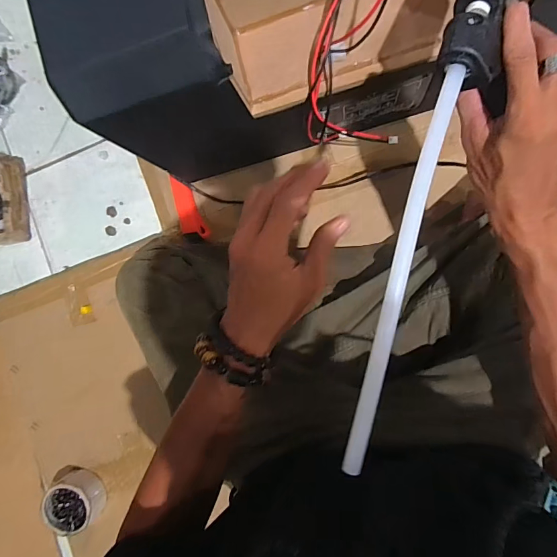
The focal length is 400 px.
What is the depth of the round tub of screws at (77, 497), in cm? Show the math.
Edges: (68, 466), (68, 537)
Real size ~ 11.9 cm
Apparent size = 537 - 466 = 71 px
Distance = focal length * real size / apparent size = 400 * 11.9 / 71 = 67.0 cm
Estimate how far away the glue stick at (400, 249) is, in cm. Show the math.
Edges: (455, 64), (348, 473)
Real size ~ 27.3 cm
Apparent size = sqrt((455 - 348)**2 + (473 - 64)**2) = 423 px
Distance = focal length * real size / apparent size = 400 * 27.3 / 423 = 25.8 cm
